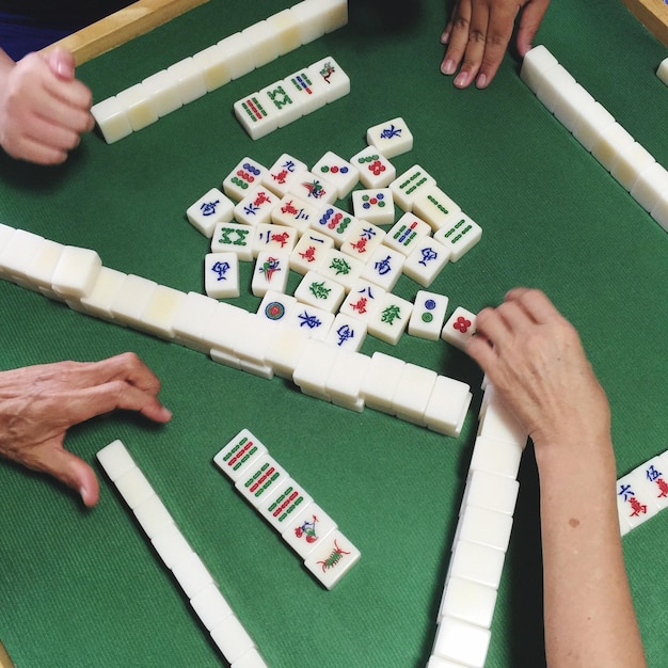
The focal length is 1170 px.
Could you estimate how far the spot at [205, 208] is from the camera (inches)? Roughly 40 in.
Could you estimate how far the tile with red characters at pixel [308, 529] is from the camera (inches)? Roughly 36 in.
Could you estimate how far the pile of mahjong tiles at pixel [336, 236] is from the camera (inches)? Roughly 40 in.
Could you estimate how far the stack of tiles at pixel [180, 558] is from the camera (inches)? Roughly 35 in.
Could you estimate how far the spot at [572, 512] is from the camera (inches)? Roughly 33 in.
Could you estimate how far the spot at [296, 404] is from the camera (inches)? Roughly 38 in.
